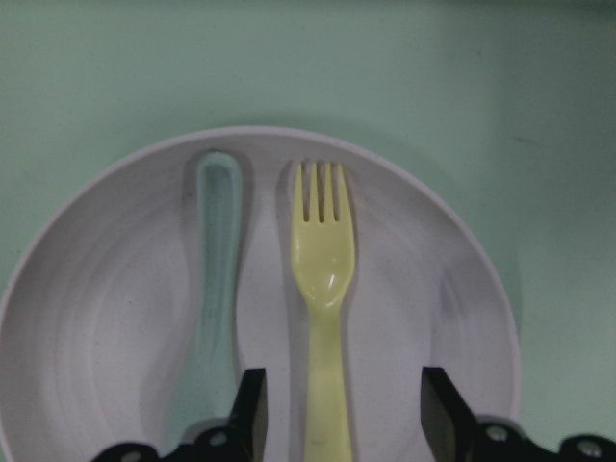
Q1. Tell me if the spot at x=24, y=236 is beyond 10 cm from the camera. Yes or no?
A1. yes

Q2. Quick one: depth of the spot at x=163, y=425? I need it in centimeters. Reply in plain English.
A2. The camera is 19.4 cm from the spot at x=163, y=425.

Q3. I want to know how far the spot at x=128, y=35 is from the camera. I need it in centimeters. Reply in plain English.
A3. Estimated at 17.3 cm.

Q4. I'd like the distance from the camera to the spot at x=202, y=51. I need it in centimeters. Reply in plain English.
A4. The depth is 17.4 cm.

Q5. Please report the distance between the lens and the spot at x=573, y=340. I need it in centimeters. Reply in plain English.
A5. 19.5 cm or so.

